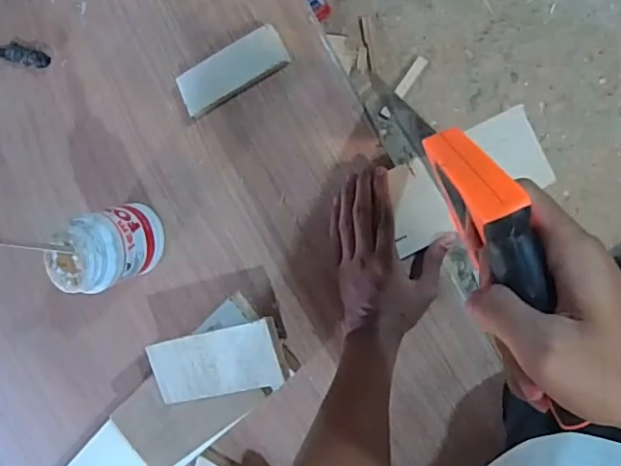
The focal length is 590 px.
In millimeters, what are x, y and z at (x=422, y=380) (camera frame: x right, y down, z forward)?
(117, 155, 601)

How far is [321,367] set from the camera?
0.634 m

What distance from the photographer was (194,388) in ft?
2.046

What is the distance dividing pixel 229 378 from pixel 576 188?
37.97 inches

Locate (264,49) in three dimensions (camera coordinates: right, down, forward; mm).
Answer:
(-52, -185, 582)

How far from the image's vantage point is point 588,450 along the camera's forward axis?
42.0 cm

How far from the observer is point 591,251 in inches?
9.11

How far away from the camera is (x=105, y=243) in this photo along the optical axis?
1.858 ft

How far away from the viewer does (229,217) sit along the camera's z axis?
0.639 m

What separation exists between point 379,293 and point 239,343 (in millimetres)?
154

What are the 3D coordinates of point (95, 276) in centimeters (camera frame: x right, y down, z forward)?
(-21.6, 3.7, 56.2)

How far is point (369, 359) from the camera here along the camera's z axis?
20.62 inches

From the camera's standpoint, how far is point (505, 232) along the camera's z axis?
24.0 centimetres

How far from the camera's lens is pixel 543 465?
42.6cm

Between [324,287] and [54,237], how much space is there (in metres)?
0.284

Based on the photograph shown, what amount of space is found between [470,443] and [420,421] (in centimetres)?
6.9
